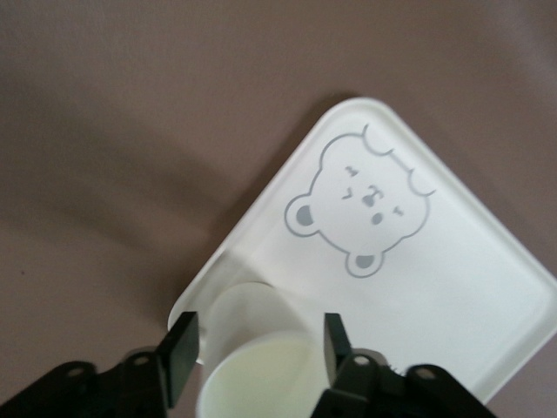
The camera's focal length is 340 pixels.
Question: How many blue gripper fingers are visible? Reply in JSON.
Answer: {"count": 2, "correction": "The gripper fingers are black, not blue."}

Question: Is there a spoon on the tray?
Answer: No, there is no spoon on the tray.

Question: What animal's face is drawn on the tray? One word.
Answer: Bear

Question: In this picture, how far from the camera is the cup near <258, 366>?
Answer: 17.4 cm

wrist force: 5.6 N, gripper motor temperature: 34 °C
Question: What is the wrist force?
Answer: The wrist force is 5.6 N.

